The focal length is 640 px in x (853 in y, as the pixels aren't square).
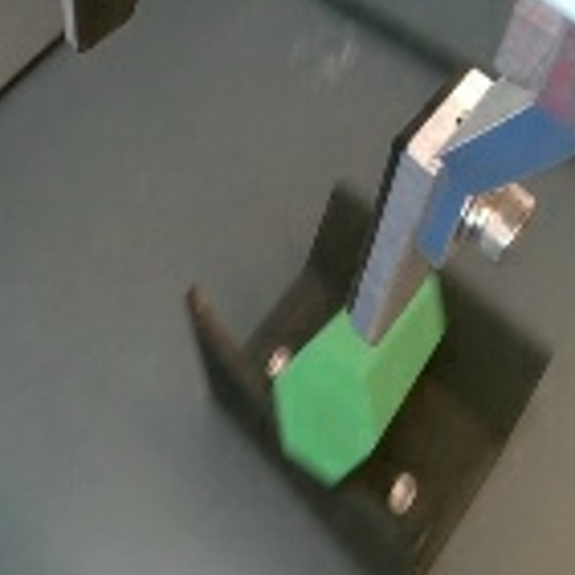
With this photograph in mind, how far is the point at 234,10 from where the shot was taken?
0.469 metres

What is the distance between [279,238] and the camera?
0.381 m

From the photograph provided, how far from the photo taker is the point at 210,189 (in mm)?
399

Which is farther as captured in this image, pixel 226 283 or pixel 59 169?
pixel 59 169

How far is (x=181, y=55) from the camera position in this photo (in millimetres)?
452

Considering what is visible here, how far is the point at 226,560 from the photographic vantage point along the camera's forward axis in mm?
303

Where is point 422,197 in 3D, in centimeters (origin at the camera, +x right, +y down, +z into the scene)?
(2.2, -1.1, 11.0)

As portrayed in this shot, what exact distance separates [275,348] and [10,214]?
0.636 feet

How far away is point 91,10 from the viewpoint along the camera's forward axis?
0.433 ft

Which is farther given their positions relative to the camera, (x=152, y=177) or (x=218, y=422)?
(x=152, y=177)

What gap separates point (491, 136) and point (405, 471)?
226 millimetres

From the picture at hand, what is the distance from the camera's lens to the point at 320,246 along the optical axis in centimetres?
35.5

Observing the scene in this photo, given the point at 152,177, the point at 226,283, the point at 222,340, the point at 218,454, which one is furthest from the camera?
the point at 152,177

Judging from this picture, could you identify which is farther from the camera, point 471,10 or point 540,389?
point 471,10

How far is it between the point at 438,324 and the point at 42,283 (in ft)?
0.746

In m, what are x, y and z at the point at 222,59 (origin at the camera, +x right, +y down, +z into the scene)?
(-0.046, -0.121, 0.448)

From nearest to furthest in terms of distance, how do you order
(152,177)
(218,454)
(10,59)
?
1. (218,454)
2. (152,177)
3. (10,59)

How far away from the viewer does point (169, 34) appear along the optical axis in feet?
1.518

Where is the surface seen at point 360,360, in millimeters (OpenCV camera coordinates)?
(26, 20, 239)

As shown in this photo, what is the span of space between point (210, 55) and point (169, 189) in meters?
0.094

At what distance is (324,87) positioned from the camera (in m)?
0.430

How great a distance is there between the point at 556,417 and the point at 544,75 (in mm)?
259

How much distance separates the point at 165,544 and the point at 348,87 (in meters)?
0.248
